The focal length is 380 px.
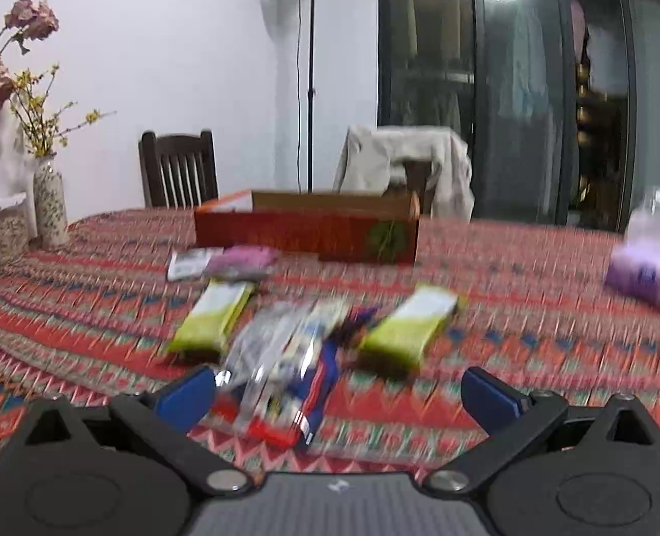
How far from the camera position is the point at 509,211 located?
2390 mm

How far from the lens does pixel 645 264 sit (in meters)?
0.363

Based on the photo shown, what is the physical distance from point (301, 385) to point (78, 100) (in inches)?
37.91

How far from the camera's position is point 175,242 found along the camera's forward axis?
0.620 m

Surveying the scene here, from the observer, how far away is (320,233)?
0.505m

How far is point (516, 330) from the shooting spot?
0.323m

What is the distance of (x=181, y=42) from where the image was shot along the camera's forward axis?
1118 mm

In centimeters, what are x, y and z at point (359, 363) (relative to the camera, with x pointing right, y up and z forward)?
(2.2, -7.2, 27.9)

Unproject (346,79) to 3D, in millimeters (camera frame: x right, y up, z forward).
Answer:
(88, 1056, 1925)

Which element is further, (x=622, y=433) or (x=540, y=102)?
(x=540, y=102)

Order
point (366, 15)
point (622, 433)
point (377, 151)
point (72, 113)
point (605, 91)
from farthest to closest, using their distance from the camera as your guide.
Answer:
point (605, 91) > point (366, 15) > point (377, 151) > point (72, 113) > point (622, 433)

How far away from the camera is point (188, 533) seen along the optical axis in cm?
4.1

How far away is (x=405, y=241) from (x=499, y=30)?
2.402 metres

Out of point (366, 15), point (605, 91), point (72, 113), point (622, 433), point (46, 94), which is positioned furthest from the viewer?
point (605, 91)

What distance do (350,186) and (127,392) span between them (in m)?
1.300

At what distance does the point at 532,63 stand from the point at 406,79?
3.111ft

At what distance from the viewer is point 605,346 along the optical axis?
0.280m

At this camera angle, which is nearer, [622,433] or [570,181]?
[622,433]

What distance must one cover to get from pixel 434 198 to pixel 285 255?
1.021 metres

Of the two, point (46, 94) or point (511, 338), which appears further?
point (46, 94)

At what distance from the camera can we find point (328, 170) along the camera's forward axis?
2.083 meters

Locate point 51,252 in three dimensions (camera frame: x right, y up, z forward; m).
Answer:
(-0.525, 0.033, 0.570)

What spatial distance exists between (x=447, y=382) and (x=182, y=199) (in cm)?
118.4
